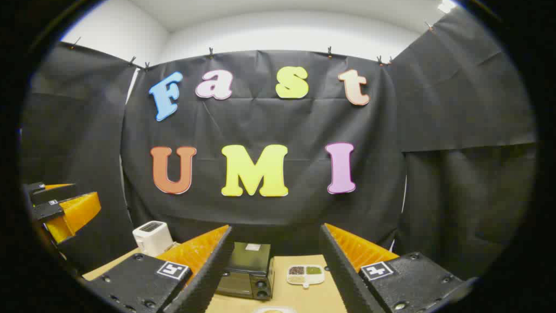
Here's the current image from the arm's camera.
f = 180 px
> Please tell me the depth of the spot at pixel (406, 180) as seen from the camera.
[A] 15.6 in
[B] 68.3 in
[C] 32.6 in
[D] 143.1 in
C
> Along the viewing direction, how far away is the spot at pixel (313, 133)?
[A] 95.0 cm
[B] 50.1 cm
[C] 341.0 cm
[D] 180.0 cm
A
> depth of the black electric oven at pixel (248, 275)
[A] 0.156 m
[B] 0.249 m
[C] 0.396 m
C
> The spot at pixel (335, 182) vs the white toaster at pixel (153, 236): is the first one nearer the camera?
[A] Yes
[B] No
B
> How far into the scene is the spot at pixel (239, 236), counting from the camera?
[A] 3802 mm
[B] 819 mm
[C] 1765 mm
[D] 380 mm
B
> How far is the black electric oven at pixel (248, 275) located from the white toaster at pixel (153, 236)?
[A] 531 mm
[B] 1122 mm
A
